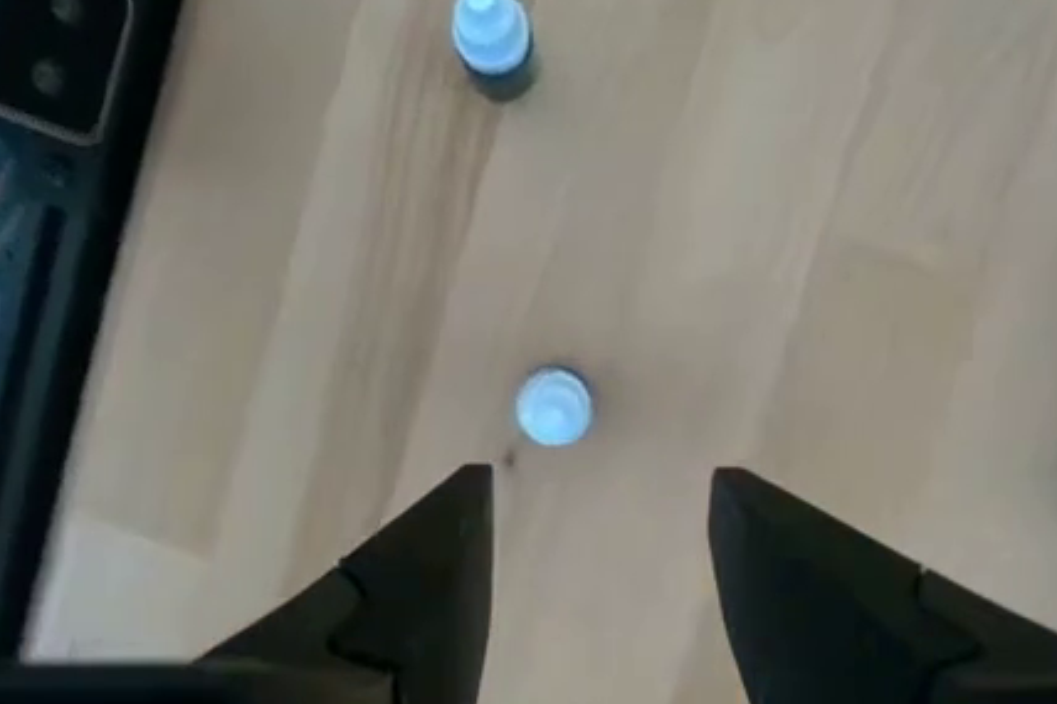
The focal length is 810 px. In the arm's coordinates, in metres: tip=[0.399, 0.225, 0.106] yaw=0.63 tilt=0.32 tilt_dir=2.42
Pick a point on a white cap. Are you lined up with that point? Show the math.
White cap: at (492, 33)
Going straight down, the gripper lands at: (602, 413)
Offset right in the picture ≈ -0.025 m
Offset up in the picture ≈ 0.090 m
Picture right, in the arm's axes = (cos(yaw), sin(yaw)) = (cos(0.63), sin(0.63)) = (0.808, 0.589)
Picture up, in the arm's axes = (-sin(yaw), cos(yaw)) = (-0.589, 0.808)
Move = offset right × picture right + offset up × picture up = -0.025 × (0.808, 0.589) + 0.090 × (-0.589, 0.808) = (-0.073, 0.058) m
Target = tip + move = (0.399, 0.225) + (-0.073, 0.058) = (0.326, 0.283) m
Distance to move = √((-0.073)² + 0.058²) = 0.093 m
Lined up (within 0.02 m)? 0.093 ≥ 0.02, so no
